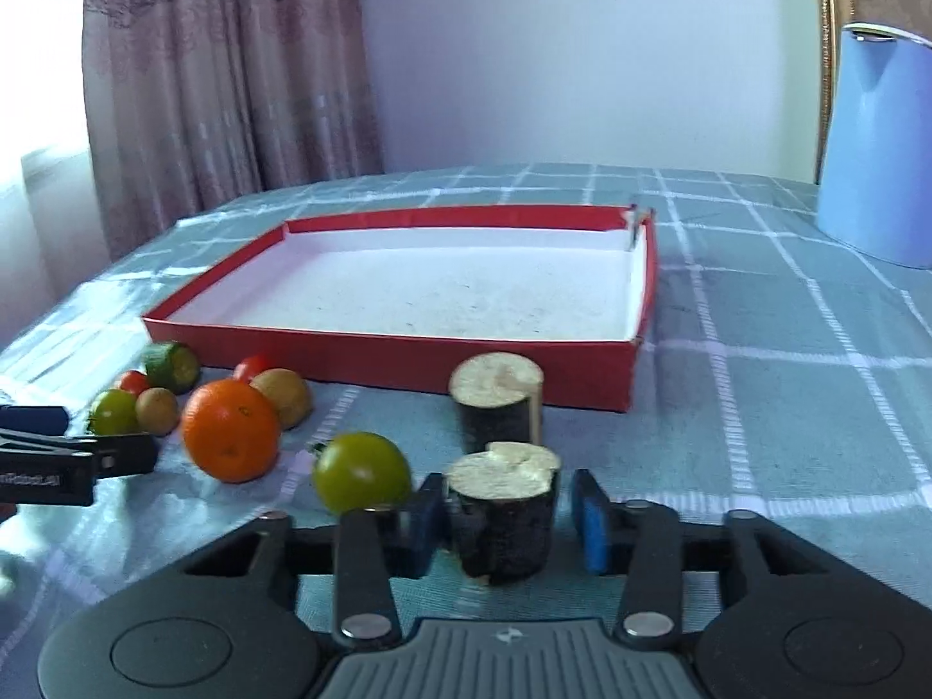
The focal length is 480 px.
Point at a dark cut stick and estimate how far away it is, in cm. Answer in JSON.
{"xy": [493, 389], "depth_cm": 17.4}
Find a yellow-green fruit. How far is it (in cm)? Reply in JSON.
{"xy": [358, 470], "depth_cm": 15.0}
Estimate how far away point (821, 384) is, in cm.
20.5
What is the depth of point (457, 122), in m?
1.189
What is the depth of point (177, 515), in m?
0.162
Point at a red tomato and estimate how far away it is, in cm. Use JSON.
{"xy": [133, 380], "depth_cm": 22.3}
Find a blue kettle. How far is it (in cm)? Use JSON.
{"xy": [882, 198], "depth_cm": 32.0}
